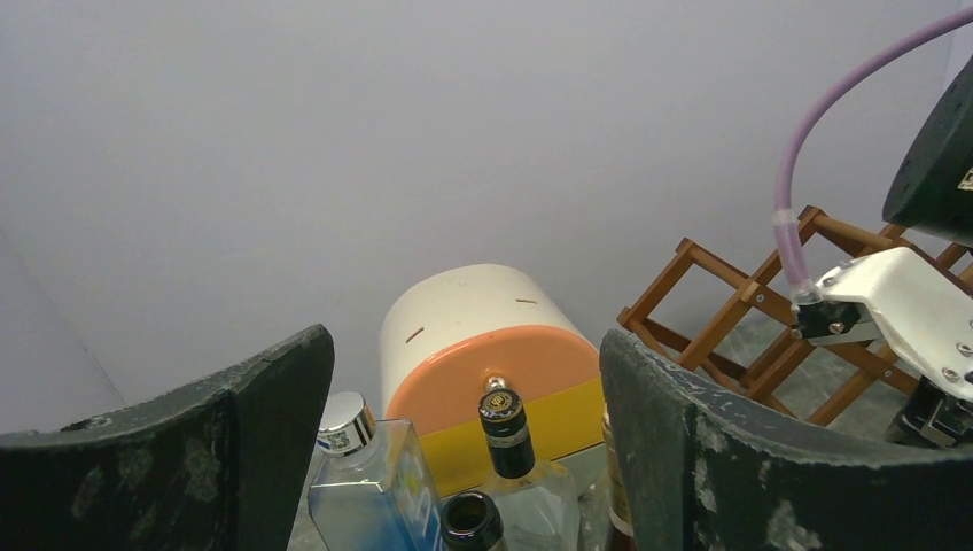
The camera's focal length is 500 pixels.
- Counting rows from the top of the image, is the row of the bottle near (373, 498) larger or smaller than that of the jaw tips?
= larger
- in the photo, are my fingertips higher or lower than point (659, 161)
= lower
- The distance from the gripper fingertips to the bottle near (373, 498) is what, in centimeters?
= 18.0
